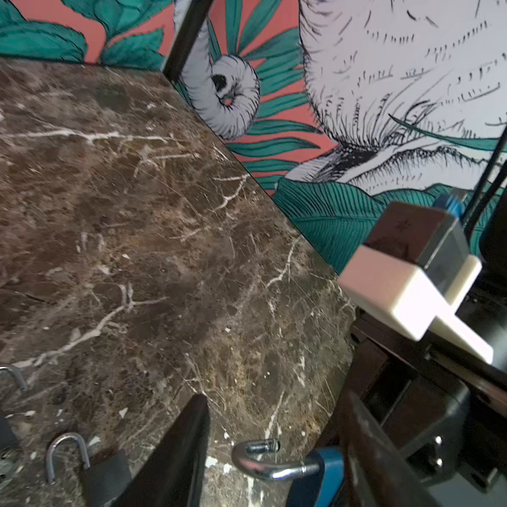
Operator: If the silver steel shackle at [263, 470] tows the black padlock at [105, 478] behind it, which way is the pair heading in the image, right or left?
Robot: right
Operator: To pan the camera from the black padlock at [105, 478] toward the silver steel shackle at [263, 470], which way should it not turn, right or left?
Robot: left
